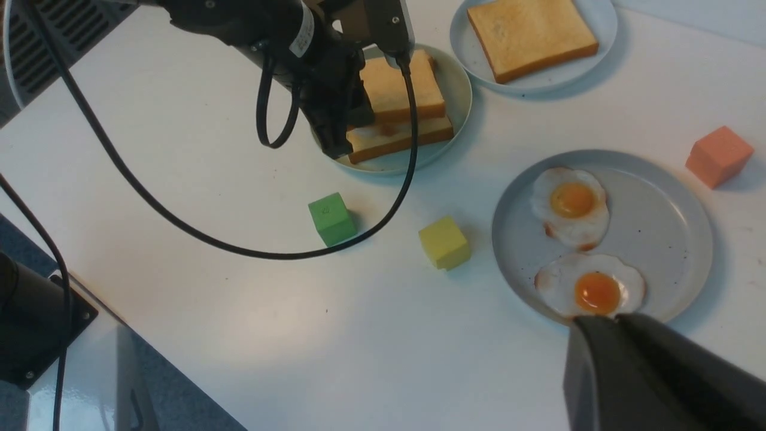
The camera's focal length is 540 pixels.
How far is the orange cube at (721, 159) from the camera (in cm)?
54.0
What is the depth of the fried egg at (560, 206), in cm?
50.6
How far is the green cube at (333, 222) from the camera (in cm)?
56.3
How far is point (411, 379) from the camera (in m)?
0.491
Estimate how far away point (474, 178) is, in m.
0.584
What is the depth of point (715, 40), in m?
0.624
